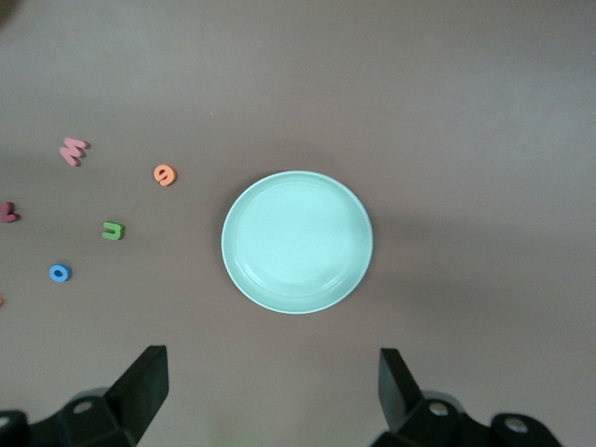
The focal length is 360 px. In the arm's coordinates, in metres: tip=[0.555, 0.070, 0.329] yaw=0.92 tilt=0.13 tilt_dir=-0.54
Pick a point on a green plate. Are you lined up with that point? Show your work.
Green plate: at (297, 241)
Going straight down, the gripper lands at: (286, 211)
Offset right in the image ~ 0.015 m
Offset up in the image ~ -0.043 m
Image right, in the arm's axes = (cos(yaw), sin(yaw)) = (cos(0.92), sin(0.92)) = (0.606, 0.796)
Image up, in the arm's axes = (-sin(yaw), cos(yaw)) = (-0.796, 0.606)
Move = offset right * image right + offset up * image up = 0.015 * (0.606, 0.796) + (-0.043) * (-0.796, 0.606) = (0.043, -0.014) m
New position = tip + move = (0.555, 0.070) + (0.043, -0.014) = (0.598, 0.056) m
Distance to move = sqrt(0.043**2 + (-0.014)**2) = 0.045 m
Lined up (within 0.02 m)? 0.045 >= 0.02, so no
